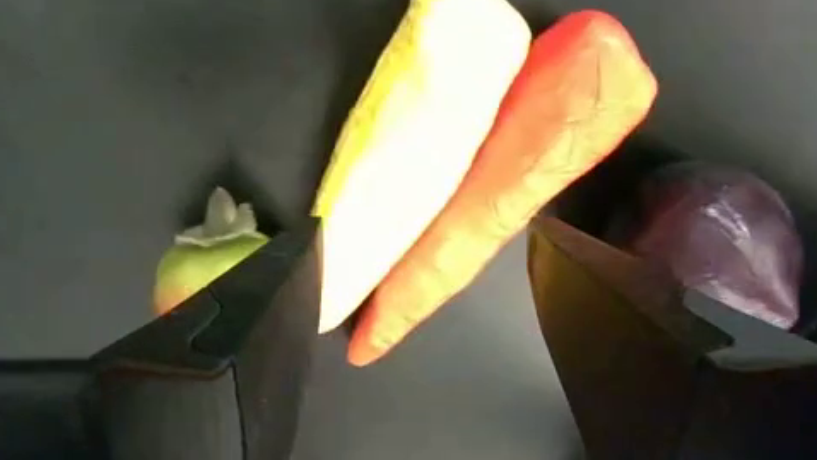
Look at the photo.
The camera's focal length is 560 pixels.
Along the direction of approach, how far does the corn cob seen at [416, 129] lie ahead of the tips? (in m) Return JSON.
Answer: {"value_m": 0.053}
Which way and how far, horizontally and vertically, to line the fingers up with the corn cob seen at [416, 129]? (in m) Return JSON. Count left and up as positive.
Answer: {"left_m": 0.002, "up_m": 0.006}
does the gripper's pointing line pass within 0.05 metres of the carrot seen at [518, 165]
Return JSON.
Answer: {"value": true}
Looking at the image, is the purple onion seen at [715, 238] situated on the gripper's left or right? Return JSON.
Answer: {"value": "right"}
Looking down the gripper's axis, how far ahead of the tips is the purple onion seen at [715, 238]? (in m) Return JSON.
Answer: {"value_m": 0.056}
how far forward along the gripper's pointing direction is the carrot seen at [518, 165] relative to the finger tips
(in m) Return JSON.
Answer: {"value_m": 0.058}
